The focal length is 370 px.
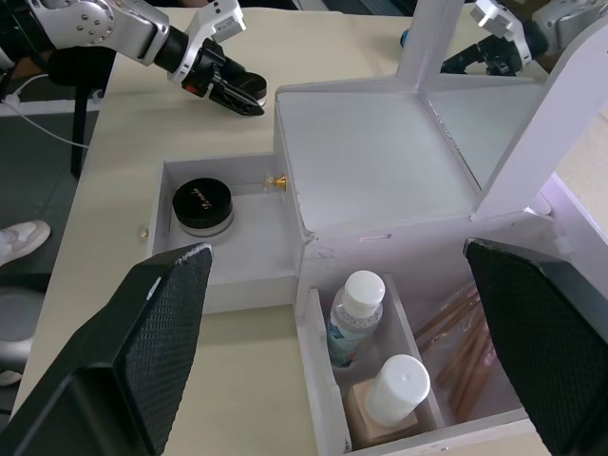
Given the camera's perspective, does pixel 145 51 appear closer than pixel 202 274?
No

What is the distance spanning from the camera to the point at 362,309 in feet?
0.721

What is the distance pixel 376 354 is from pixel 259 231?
0.157m

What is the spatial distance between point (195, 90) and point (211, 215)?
20.3 cm

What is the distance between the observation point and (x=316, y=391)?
266 mm

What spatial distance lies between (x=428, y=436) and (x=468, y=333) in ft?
0.357

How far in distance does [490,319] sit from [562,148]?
0.158 m

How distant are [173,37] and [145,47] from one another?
0.107ft

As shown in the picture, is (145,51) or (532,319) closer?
(532,319)

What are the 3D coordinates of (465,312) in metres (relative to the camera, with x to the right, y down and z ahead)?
(0.125, 0.068, 0.291)

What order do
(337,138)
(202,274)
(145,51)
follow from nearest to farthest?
1. (202,274)
2. (337,138)
3. (145,51)

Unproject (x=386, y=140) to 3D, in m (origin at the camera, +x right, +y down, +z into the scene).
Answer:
(0.064, -0.067, 0.294)

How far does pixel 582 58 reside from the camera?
6.08 inches

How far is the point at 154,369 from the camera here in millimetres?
65

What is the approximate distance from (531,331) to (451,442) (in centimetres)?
18.7

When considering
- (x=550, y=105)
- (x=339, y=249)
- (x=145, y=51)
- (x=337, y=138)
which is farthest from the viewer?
(x=145, y=51)

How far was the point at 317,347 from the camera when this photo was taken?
256 mm

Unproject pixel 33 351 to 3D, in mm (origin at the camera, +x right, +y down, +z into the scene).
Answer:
(-209, 97, 283)

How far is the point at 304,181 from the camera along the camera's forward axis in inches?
10.12

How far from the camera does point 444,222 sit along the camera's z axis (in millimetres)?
241

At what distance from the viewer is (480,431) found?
0.197 metres

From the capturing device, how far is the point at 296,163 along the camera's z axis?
0.269 m
